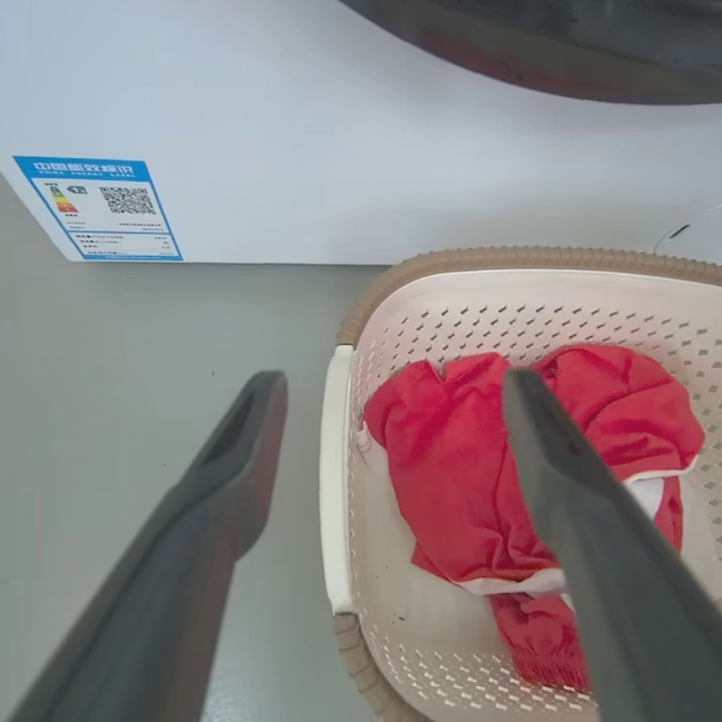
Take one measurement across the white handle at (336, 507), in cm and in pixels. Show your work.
True span ≈ 11.7 cm
Endpoints: (336, 348), (337, 613)
Apparent span = √((337 - 336)² + (613 - 348)²) = 265 px
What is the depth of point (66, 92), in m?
0.25
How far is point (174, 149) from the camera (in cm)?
28.6
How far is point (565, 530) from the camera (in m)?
0.07
